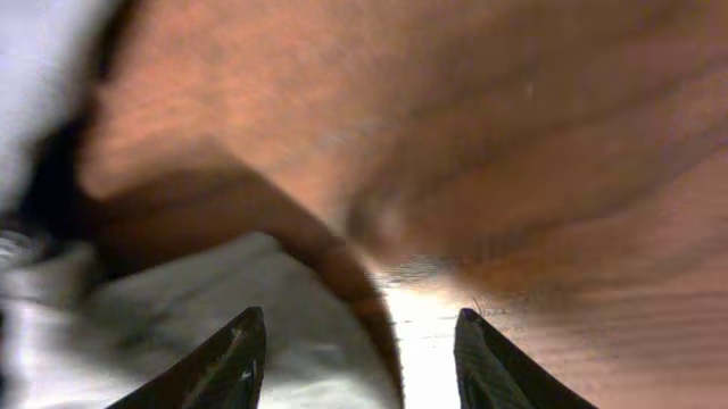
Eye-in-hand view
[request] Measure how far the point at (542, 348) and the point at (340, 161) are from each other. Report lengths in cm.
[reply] Somewhere around 8.5 cm.
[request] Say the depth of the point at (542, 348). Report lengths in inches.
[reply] I'd say 4.3 in.
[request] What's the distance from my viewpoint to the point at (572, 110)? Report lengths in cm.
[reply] The point at (572, 110) sits about 10.1 cm away.
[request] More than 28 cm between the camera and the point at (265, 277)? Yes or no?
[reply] no
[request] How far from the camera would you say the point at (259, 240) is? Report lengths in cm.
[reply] Approximately 13.7 cm.
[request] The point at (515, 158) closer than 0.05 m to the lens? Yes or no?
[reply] no
